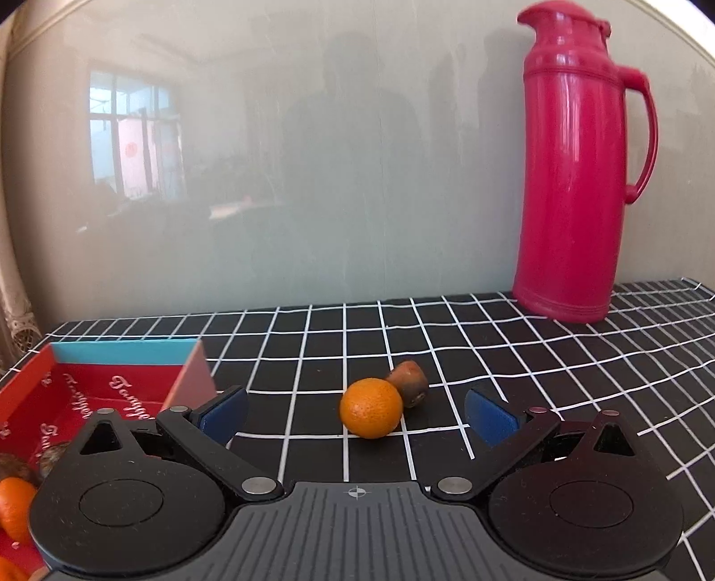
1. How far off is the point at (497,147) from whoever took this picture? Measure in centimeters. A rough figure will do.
35 centimeters from the camera.
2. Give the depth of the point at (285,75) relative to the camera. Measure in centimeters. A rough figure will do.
The depth is 31 centimeters.
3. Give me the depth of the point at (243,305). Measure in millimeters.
Around 421 millimeters.
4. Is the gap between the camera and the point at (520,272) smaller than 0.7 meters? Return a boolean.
True
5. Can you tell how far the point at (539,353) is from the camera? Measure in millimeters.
Roughly 276 millimeters.
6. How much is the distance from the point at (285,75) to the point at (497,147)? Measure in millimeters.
approx 270 millimeters
